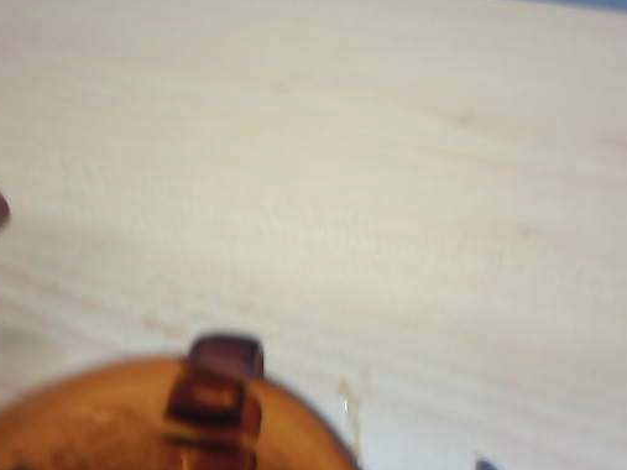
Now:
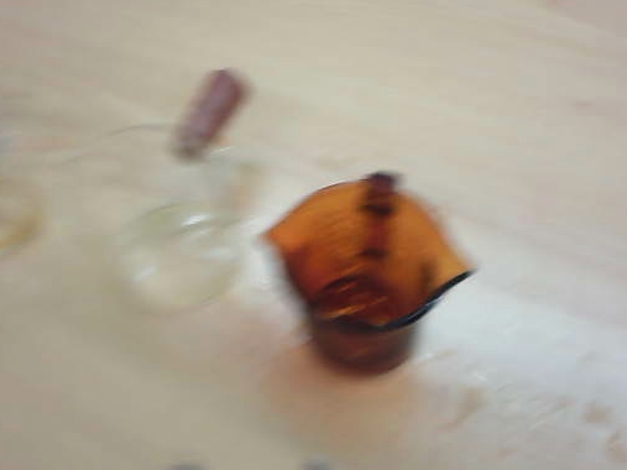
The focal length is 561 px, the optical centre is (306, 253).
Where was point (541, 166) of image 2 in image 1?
[490, 315]
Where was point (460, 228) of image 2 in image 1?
[384, 426]
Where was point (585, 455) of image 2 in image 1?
out of view
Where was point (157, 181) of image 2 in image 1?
out of view
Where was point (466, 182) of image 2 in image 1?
[384, 345]
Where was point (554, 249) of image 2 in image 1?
[545, 455]
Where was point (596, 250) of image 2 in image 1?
[611, 451]
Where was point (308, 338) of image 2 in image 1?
out of view
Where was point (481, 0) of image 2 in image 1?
[373, 115]
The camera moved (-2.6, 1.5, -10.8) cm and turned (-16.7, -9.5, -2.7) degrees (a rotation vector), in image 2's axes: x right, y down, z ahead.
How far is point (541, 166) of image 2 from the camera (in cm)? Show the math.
Match in image 1: (490, 315)
Lens distortion: small
With the camera's turn undone = (490, 315) rotated by (16.7, 9.5, 2.7) degrees = (603, 160)
Shift in x = 603 − 541 = 62 px
Pixels from centre = 603 − 306 = 297 px
Depth = (focal length × move right − pixels from centre × move ahead) ÷ shift = (561 × (-2.6) − 297 × (-10.8)) ÷ 62 = (-1458.6 − (-3207.6)) ÷ 62 = 1749 ÷ 62 = 28.2 cm
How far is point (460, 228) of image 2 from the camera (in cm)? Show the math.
Match in image 1: (384, 426)
Lens distortion: small
With the camera's turn undone = (384, 426) rotated by (16.7, 9.5, 2.7) degrees = (472, 266)
Shift in y = 266 − 228 = 38 px
Pixels from centre = 266 − 253 = 13 px
Depth = (focal length × move down − pixels from centre × move ahead) ÷ shift = (561 × 1.5 − 13 × (-10.8)) ÷ 38 = (841.5 − (-140.4)) ÷ 38 = 981.9 ÷ 38 = 25.8 cm
